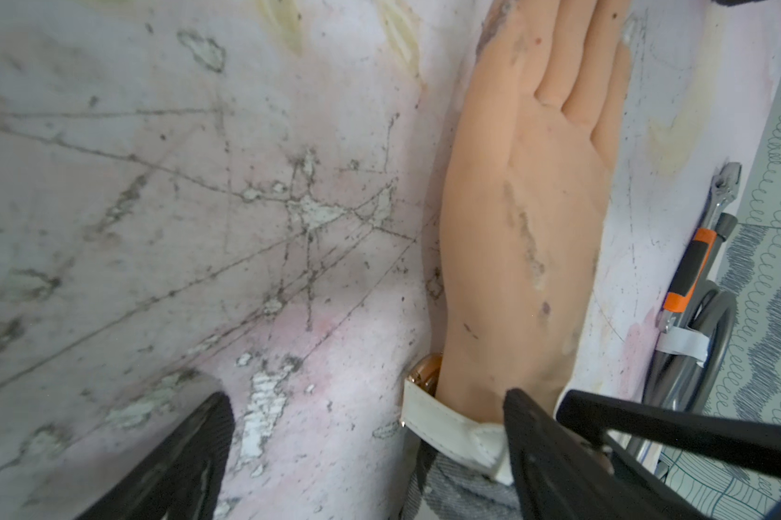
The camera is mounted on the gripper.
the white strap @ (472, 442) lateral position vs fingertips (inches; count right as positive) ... 1.4
